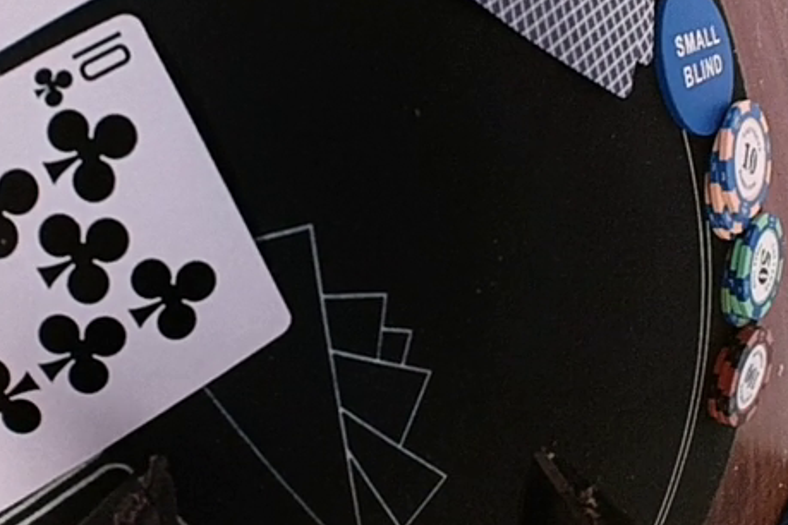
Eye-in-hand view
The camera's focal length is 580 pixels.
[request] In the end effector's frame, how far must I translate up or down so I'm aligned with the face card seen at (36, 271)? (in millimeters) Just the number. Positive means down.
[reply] -42
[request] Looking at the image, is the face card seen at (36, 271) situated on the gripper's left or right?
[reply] left
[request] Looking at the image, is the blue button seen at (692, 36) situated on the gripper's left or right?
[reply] right
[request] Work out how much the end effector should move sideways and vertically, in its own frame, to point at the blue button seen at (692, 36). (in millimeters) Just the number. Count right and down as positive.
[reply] [105, -66]
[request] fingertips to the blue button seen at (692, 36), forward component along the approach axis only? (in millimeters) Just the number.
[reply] 97
